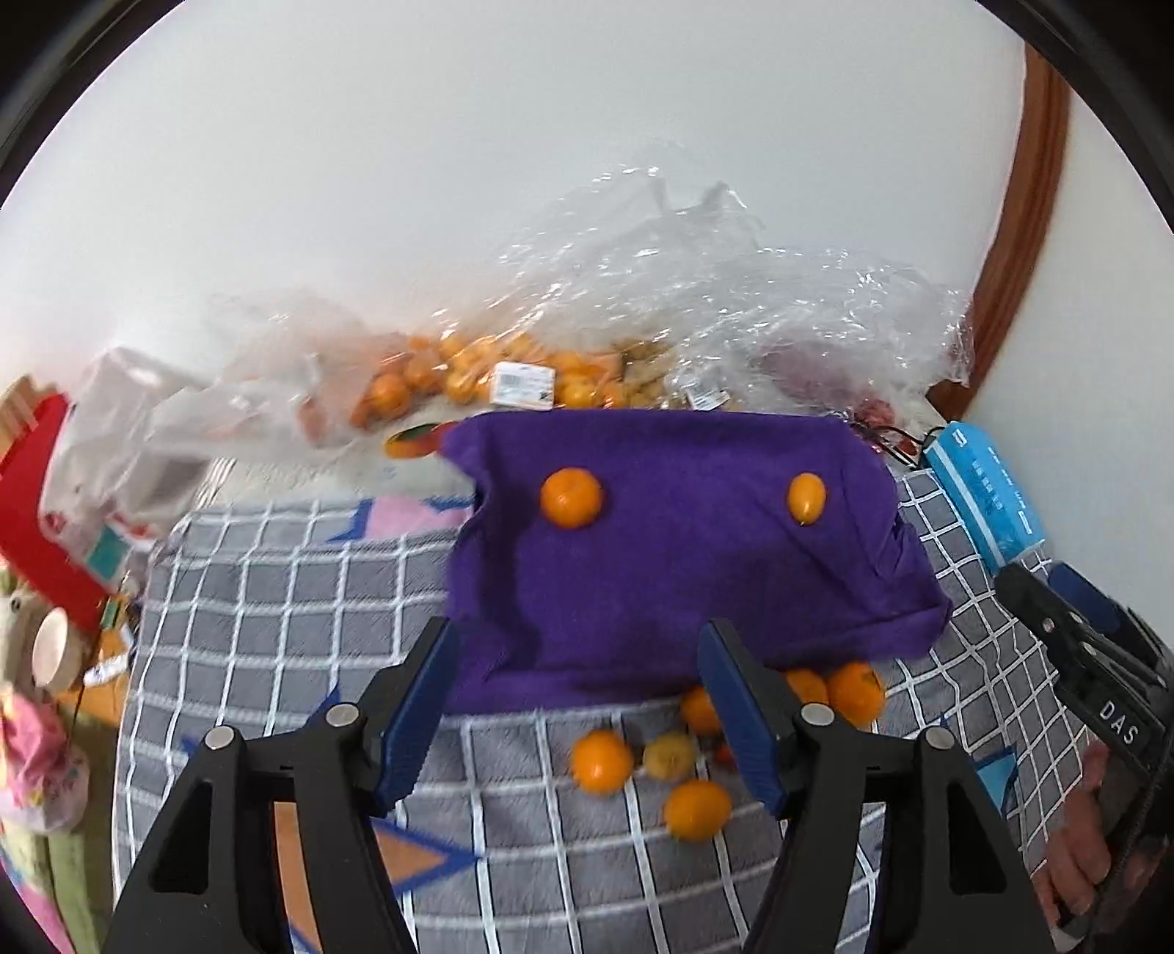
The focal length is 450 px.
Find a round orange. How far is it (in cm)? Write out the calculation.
Location: (572, 494)
Endpoints: (540, 498), (604, 498)
Size in the image = 604 - 540 = 64 px
Physical size ≈ 4.2 cm
Distance from the camera = focal length × physical size / size in the image = 450 × 4.2 / 64 = 29.5 cm
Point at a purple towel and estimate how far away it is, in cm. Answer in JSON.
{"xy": [593, 614], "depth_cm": 27.1}
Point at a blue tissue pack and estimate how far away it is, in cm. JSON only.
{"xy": [955, 465], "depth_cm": 34.0}
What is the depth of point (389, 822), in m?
0.179
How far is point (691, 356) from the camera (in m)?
0.358
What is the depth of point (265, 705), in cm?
20.9
